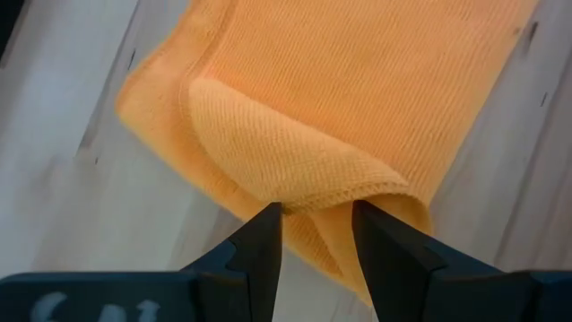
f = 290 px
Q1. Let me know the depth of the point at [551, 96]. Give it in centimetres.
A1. 12.1 cm

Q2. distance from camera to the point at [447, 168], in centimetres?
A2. 12.6 cm

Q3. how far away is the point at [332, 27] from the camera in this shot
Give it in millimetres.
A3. 147 mm

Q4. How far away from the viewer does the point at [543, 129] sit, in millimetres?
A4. 120 mm

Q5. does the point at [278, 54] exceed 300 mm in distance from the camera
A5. No

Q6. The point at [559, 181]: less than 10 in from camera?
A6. Yes

